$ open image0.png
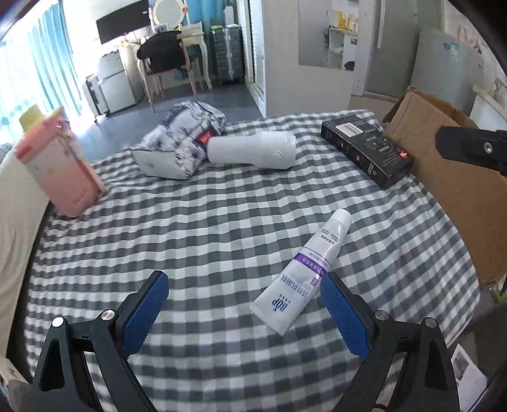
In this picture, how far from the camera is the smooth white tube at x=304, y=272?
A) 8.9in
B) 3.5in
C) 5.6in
C) 5.6in
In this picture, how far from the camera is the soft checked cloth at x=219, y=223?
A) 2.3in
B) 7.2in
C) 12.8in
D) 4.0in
B) 7.2in
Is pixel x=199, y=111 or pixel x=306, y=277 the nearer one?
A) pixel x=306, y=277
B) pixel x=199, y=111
A) pixel x=306, y=277
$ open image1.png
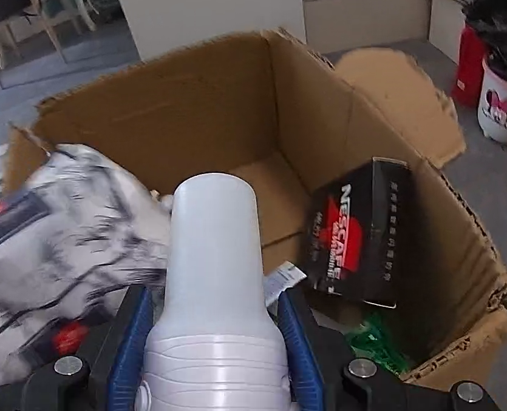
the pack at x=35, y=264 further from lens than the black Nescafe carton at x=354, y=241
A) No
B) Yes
A) No
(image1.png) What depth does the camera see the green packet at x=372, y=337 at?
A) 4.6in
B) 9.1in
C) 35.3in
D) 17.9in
B) 9.1in
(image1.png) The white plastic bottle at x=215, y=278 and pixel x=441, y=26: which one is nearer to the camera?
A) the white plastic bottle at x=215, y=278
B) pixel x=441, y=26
A) the white plastic bottle at x=215, y=278
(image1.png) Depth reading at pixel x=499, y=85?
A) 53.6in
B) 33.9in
B) 33.9in
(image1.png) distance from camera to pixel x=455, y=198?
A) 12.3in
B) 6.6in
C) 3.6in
B) 6.6in
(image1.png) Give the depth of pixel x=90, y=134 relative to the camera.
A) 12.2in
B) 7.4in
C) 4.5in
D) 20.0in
A) 12.2in
